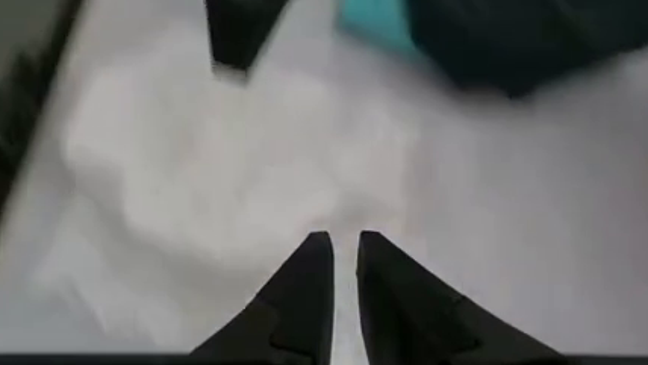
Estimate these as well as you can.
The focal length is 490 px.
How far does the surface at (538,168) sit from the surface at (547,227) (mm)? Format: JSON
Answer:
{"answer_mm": 58}
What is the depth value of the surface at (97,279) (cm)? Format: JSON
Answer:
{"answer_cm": 36.5}
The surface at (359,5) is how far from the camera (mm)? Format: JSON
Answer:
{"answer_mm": 473}
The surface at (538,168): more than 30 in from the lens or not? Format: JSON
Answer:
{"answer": false}
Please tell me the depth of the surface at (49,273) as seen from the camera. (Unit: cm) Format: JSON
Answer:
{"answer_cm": 36.0}
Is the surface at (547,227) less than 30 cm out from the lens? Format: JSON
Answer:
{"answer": false}
